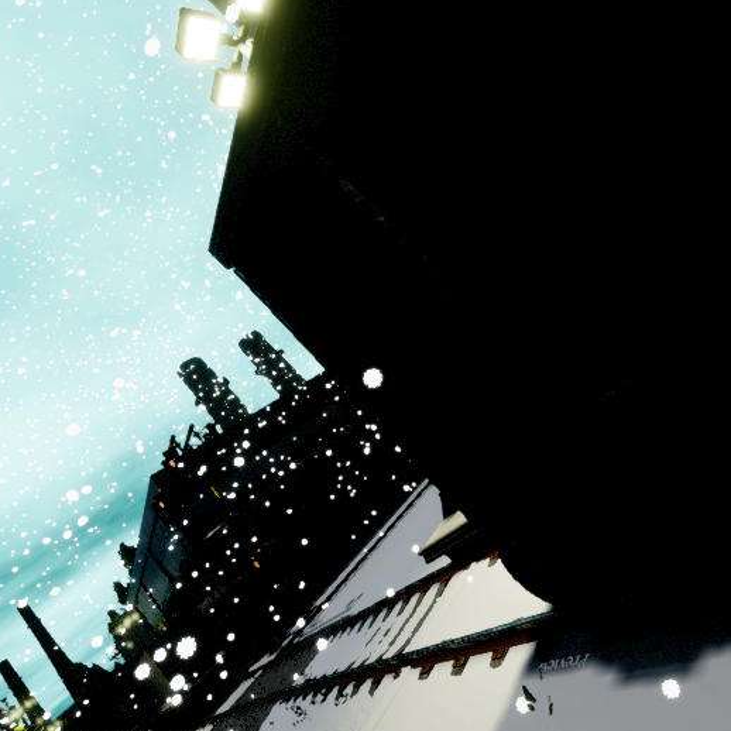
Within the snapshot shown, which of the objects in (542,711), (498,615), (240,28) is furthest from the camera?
(240,28)

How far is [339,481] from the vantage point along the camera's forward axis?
1182 inches

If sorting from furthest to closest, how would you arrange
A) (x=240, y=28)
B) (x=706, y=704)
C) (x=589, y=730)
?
(x=240, y=28) > (x=589, y=730) > (x=706, y=704)

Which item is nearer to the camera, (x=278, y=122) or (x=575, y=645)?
(x=278, y=122)

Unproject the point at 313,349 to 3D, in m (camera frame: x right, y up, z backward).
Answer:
(-0.42, 0.13, -3.85)

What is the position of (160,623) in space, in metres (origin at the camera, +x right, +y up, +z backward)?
(-18.19, -23.13, -42.28)

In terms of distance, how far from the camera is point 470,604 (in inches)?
261

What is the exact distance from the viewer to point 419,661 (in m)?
6.31

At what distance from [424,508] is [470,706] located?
1766 centimetres

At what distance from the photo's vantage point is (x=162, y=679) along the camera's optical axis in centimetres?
2178

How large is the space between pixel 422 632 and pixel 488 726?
3725 mm

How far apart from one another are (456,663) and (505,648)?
2.94ft

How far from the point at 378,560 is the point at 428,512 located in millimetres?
3019

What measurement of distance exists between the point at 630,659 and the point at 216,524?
2534 centimetres

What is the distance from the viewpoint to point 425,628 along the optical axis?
759 cm

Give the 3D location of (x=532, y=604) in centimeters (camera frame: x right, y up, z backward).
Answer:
(193, -274, -508)

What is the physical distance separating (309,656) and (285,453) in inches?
633

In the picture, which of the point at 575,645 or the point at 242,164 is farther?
the point at 575,645

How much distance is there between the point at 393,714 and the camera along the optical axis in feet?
19.0

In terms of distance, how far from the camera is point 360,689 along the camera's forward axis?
776 cm

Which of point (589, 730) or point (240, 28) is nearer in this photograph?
point (589, 730)

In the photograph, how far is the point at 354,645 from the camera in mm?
10822

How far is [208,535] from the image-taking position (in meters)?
24.0
